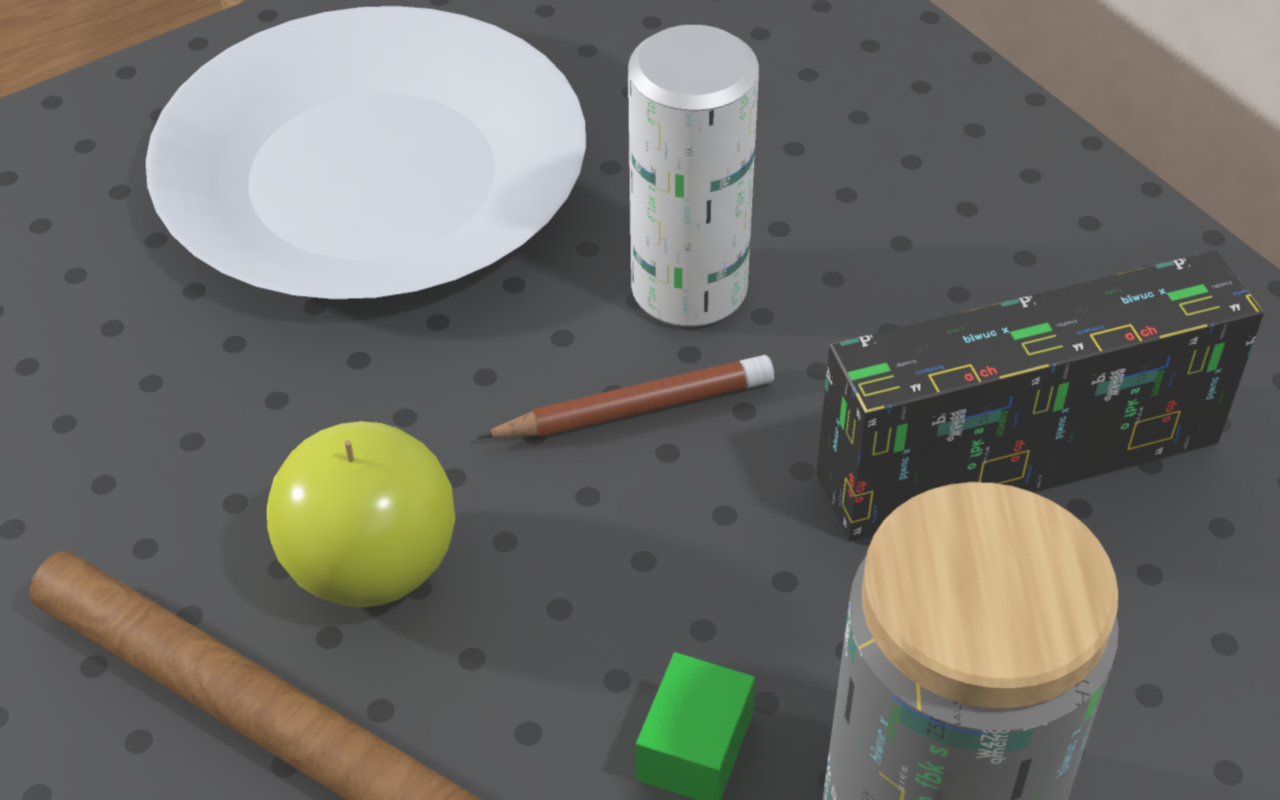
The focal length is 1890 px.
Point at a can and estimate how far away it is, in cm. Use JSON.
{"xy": [691, 172], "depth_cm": 77.6}
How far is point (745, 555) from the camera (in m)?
0.767
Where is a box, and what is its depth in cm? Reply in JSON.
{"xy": [1035, 388], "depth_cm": 73.2}
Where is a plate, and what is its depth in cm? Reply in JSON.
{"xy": [365, 152], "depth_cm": 92.4}
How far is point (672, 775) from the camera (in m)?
0.687
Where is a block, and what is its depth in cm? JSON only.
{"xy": [695, 728], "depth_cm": 68.3}
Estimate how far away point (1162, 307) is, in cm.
74.4
